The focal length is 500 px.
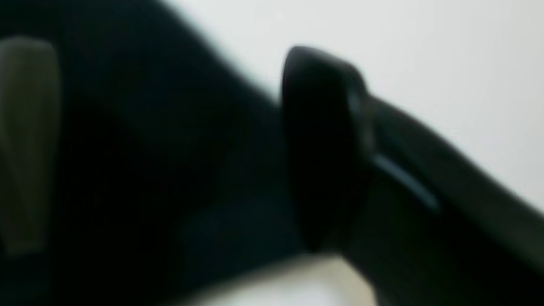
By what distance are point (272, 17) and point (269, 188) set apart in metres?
0.059

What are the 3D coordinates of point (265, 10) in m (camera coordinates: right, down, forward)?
(-0.002, -0.047, 0.164)

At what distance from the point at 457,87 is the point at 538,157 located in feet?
0.111

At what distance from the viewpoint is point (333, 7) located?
0.170 meters

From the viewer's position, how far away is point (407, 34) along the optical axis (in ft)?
0.576

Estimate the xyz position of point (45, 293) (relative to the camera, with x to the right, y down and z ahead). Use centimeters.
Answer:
(-6.1, 3.8, 12.8)

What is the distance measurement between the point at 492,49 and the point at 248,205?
10.2cm

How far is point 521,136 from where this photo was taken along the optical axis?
0.181 metres

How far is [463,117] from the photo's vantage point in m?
0.177

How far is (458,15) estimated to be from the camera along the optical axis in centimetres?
18.1

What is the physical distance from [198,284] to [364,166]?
0.278 feet

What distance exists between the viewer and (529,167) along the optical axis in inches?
7.12

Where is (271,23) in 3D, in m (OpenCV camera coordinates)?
(-0.001, -0.043, 0.165)

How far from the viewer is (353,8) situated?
0.172 metres

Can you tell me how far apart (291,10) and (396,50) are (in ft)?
0.122

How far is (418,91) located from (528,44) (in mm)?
43

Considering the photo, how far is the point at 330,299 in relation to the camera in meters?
0.162

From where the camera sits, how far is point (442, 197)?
72 mm
